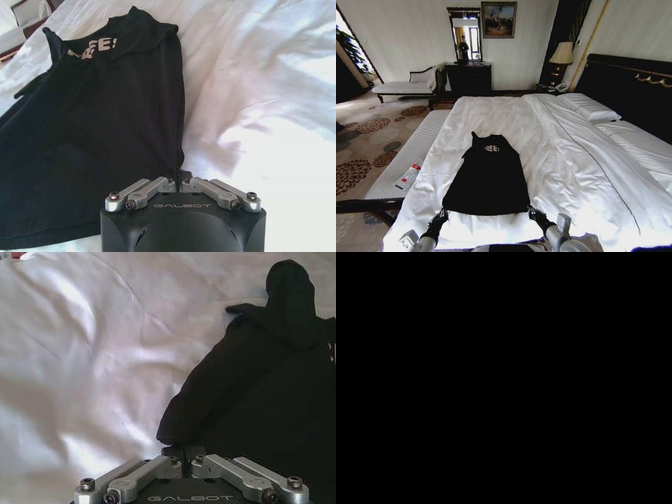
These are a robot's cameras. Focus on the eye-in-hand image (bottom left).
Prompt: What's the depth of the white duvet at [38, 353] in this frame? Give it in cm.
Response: About 28.7 cm.

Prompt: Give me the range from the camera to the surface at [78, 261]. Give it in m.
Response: Roughly 0.385 m from the viewpoint.

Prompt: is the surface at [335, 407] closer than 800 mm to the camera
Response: Yes

